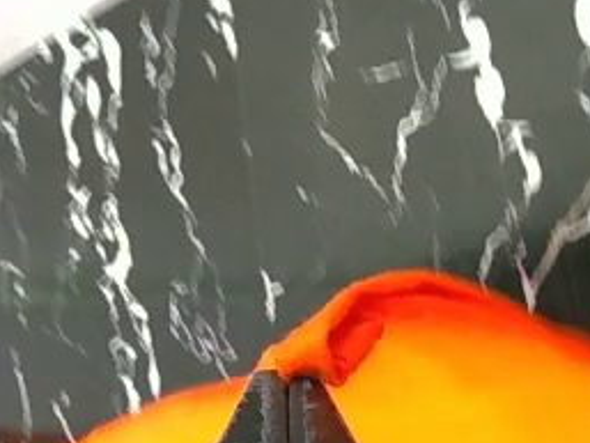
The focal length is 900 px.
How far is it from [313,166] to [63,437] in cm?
17.3

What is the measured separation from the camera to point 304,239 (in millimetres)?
296

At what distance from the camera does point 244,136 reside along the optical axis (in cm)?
31.7

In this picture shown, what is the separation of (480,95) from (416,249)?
0.158 feet

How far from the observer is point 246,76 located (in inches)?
12.49

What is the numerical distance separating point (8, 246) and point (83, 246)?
2.31 inches

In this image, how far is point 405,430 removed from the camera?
0.212 metres

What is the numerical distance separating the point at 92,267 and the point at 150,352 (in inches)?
1.93

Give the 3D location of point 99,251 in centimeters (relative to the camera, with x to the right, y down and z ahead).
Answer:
(-8.0, 1.3, 36.7)

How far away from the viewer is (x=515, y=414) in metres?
0.208

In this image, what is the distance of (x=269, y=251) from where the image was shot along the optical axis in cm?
30.6

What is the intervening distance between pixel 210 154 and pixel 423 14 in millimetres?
97

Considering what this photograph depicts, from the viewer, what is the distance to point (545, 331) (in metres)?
0.231

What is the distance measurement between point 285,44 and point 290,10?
12 mm

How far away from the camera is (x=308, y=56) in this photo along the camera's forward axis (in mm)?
299

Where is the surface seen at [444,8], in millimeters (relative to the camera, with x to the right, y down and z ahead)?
(43, -62, 265)

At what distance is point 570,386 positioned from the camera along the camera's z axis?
0.207m

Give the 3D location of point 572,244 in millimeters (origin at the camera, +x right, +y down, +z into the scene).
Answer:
(73, 6, 235)
